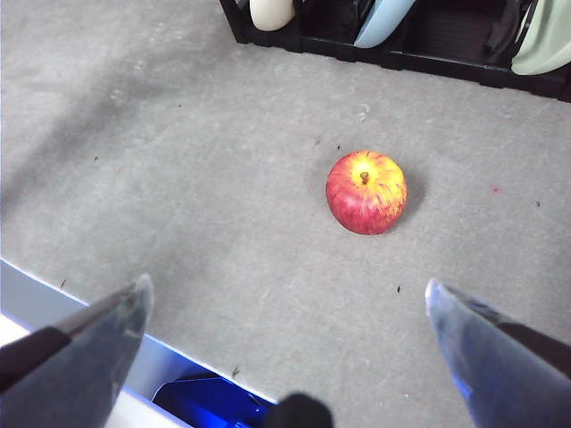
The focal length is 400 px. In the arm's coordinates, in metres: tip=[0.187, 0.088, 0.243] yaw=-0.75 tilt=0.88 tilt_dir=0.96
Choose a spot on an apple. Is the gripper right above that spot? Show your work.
Apple: pixel (366, 191)
Going straight down, the gripper lands at: (337, 376)
Gap right in the picture ≈ 0.036 m
Gap up in the picture ≈ 0.137 m
Picture right, in the arm's axes = (cos(yaw), sin(yaw)) = (cos(-0.75), sin(-0.75)) = (0.732, -0.682)
Picture up, in the arm's axes = (-sin(yaw), cos(yaw)) = (0.682, 0.732)
Move = gap right × picture right + gap up × picture up = 0.036 × (0.732, -0.682) + 0.137 × (0.682, 0.732) = (0.120, 0.076) m
New position = tip + move = (0.187, 0.088) + (0.120, 0.076) = (0.307, 0.164) m
Distance to move = √(0.120² + 0.076²) = 0.142 m
Lined up (within 0.02 m)? 0.142 ≥ 0.02, so no
